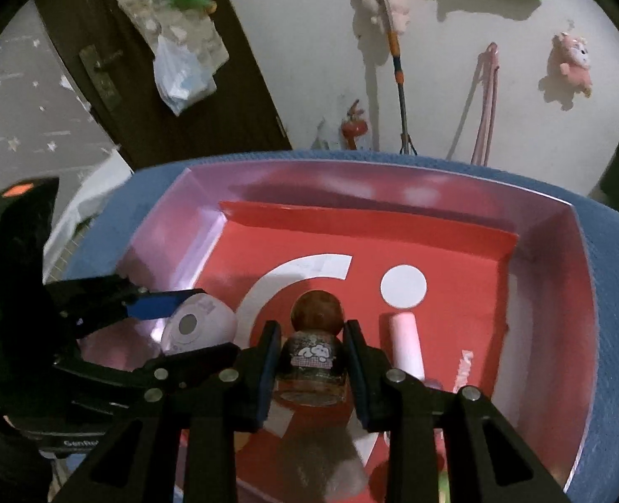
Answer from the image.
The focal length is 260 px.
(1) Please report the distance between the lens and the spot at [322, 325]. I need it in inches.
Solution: 4.4 inches
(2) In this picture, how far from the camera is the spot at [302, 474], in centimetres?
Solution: 10.1 centimetres
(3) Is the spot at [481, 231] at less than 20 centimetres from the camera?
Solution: yes
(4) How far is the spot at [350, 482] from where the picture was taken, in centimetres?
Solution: 9.4 centimetres
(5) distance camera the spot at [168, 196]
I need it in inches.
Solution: 8.2 inches
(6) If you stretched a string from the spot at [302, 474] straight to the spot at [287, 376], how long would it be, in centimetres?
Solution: 7.2 centimetres
